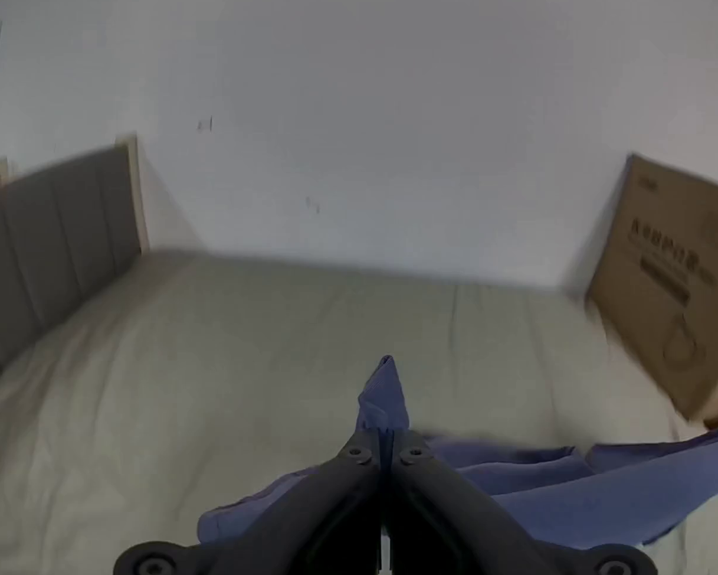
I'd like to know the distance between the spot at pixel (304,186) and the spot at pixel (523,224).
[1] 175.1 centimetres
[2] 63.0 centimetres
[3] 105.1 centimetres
2
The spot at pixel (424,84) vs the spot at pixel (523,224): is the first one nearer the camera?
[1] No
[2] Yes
2
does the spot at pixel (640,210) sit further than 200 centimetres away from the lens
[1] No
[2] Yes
1
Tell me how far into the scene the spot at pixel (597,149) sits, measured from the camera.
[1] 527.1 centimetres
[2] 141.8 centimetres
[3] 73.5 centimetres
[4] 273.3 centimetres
3
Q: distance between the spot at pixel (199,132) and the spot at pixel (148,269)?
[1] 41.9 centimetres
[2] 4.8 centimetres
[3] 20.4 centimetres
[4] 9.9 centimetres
1
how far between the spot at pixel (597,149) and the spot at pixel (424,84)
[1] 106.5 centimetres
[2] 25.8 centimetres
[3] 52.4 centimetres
3
